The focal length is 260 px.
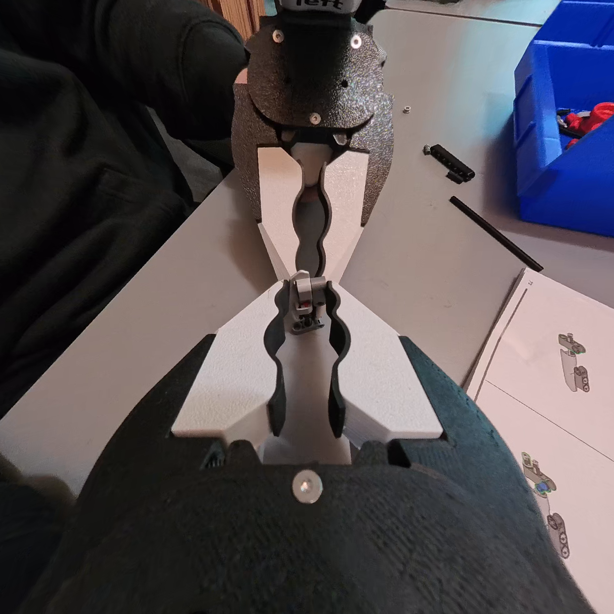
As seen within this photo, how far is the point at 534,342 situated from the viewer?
6.89 inches

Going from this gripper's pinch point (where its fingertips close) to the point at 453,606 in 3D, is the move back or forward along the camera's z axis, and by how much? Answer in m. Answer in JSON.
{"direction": "back", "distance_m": 0.116}

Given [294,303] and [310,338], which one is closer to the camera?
[294,303]

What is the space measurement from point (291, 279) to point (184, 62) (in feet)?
0.785

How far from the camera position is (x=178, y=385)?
75 millimetres

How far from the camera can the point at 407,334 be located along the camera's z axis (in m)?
0.185

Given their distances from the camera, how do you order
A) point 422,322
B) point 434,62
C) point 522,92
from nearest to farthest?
point 422,322 → point 522,92 → point 434,62

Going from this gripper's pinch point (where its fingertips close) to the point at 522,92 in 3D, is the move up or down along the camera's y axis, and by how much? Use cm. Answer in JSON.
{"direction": "up", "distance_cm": 19.0}

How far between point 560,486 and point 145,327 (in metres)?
0.273

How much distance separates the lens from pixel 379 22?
1.356 feet

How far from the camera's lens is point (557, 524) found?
0.124 meters

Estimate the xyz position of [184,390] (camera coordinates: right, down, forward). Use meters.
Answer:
(-0.035, 0.024, 0.073)

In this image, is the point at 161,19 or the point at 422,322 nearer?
the point at 422,322

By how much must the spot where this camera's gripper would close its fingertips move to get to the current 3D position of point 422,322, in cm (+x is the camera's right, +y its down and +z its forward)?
(8.4, 2.6, 3.6)

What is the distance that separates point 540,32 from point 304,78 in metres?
0.297

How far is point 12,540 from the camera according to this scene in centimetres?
12.1

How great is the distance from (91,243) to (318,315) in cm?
22.4

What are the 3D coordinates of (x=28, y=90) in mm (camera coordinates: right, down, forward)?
(-220, -171, 204)

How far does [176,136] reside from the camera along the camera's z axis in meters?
0.297

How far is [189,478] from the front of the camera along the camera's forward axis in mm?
51

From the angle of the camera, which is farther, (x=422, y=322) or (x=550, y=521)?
(x=422, y=322)

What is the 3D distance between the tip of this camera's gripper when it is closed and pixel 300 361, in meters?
0.059

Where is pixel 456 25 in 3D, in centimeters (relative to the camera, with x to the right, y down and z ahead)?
(23.0, -43.3, 39.6)

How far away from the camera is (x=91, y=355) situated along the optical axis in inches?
7.37

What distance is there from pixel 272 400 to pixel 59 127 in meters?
0.309

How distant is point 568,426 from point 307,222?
22.8cm

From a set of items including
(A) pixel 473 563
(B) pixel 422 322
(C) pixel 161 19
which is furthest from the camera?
(C) pixel 161 19
